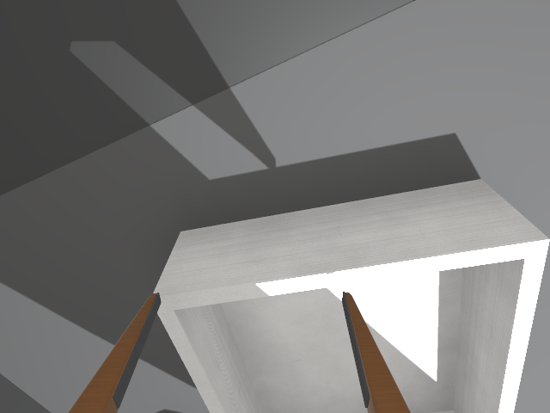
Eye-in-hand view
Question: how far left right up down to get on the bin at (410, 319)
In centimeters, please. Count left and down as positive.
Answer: -9.4, 7.5

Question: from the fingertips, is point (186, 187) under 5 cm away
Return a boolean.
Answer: false

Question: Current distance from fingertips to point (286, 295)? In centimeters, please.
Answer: 8.4

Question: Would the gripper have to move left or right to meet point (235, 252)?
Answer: left

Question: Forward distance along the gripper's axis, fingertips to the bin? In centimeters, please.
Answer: 5.9

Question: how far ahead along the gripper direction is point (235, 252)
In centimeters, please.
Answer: 3.5

